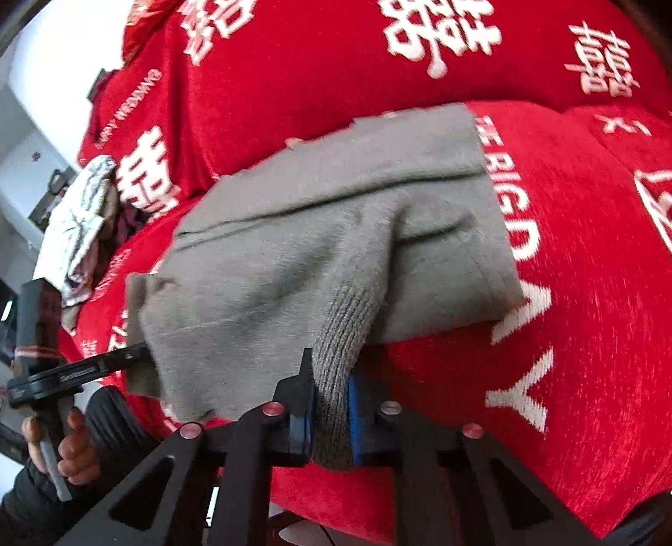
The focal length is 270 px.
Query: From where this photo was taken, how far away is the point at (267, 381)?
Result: Approximately 14 cm.
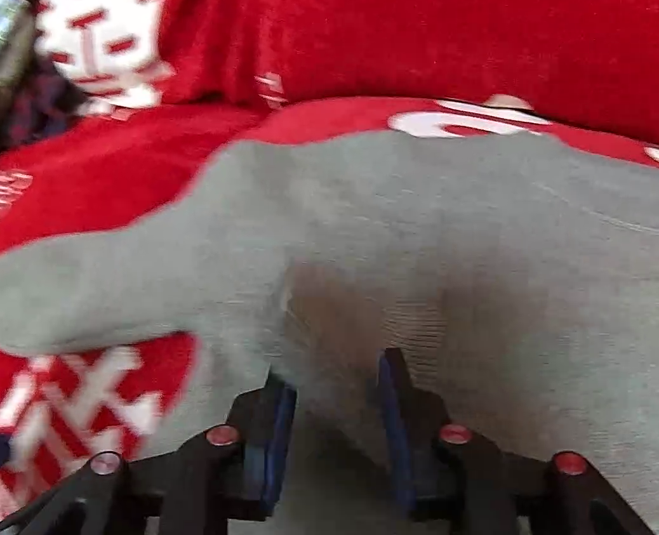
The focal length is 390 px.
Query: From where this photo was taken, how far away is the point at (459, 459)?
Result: Approximately 7 cm.
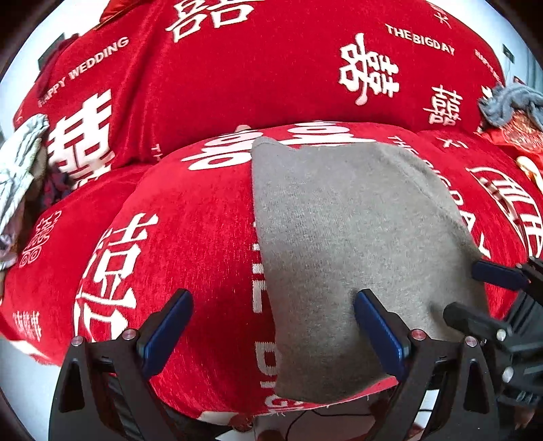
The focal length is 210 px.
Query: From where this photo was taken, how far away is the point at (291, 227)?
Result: Approximately 16 cm.
